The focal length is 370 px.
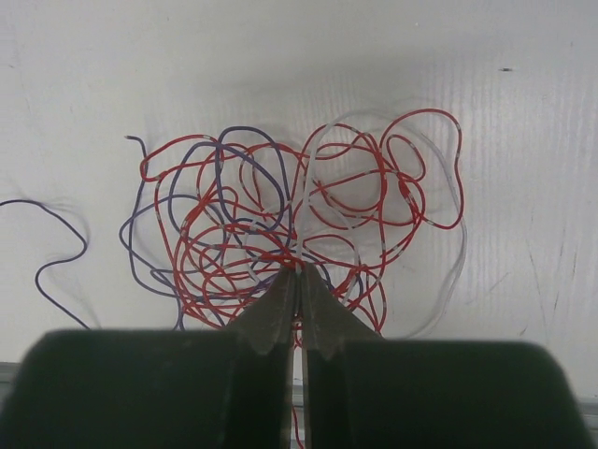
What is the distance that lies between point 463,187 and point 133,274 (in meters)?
0.223

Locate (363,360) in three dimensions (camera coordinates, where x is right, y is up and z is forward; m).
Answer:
(0.005, -0.012, 0.031)

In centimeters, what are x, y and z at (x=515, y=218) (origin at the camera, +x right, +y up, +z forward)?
(11.2, 0.3, 19.2)

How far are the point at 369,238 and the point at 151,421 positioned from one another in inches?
7.52

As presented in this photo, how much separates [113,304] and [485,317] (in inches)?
9.98

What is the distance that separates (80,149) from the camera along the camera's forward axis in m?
0.241

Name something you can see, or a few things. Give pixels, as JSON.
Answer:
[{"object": "loose purple strand", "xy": [61, 261]}]

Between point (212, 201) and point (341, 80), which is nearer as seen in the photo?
point (341, 80)

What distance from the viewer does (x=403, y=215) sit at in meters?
0.204

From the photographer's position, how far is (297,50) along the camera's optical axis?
0.643ft

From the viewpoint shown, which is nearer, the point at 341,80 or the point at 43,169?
the point at 341,80

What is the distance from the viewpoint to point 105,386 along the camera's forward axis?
0.097ft

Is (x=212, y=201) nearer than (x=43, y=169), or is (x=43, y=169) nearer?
(x=212, y=201)

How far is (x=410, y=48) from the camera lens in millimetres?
183

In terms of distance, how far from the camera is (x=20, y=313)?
0.953 ft

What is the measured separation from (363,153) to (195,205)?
110mm

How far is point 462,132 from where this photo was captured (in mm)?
187

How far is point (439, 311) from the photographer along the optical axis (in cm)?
21.5
